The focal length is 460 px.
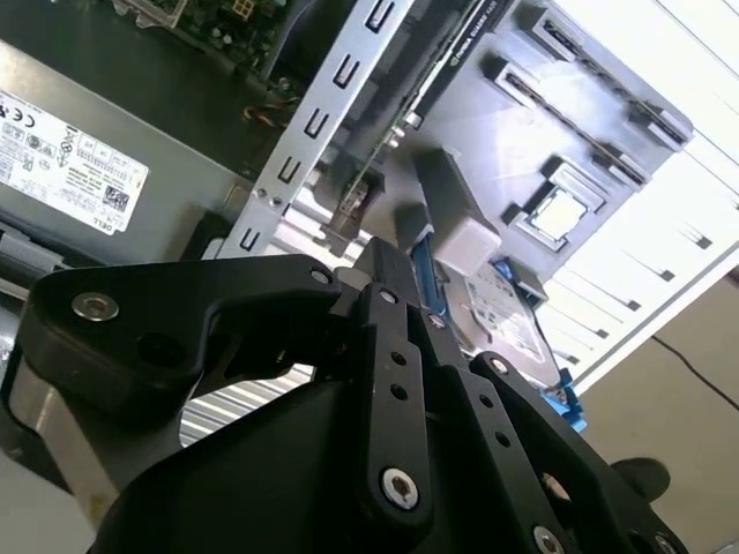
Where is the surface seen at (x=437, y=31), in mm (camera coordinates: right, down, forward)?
(46, -166, 307)

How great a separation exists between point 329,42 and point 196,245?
103 mm

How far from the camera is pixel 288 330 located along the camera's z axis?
10.8 cm

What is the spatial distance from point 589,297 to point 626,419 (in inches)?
61.05

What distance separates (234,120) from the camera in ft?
0.815

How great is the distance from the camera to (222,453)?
6.2 centimetres

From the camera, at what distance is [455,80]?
31.7cm

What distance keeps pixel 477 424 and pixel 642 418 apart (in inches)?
76.60

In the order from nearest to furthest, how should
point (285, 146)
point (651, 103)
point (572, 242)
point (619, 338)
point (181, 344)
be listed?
1. point (181, 344)
2. point (285, 146)
3. point (651, 103)
4. point (572, 242)
5. point (619, 338)

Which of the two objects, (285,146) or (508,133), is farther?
(508,133)

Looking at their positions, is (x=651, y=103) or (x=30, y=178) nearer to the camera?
(x=30, y=178)

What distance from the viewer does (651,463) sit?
70.77 inches

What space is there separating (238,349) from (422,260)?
0.240 meters

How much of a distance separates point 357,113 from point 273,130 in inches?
3.64

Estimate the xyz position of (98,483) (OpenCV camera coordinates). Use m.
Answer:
(-0.036, 0.028, 0.061)

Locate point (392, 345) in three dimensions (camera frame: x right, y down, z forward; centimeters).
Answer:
(0.5, 1.4, 9.5)

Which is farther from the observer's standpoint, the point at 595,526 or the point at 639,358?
the point at 639,358

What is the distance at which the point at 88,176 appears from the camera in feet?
0.662

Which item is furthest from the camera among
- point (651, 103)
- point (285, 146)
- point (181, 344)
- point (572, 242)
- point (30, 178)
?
point (572, 242)

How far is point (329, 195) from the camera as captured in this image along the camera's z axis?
14.48 inches

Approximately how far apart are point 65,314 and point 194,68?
0.833 feet

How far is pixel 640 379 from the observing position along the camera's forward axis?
5.144 ft

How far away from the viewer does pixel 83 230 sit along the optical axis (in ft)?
0.709
